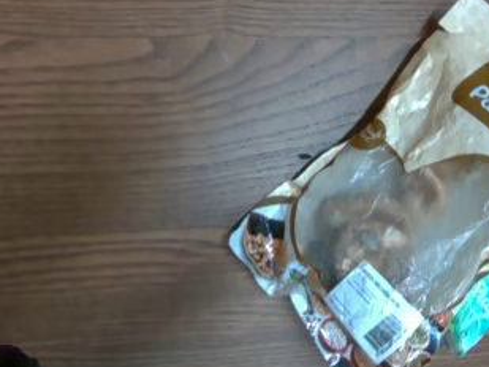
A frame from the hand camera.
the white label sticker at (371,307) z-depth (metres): 0.29
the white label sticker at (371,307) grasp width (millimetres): 48
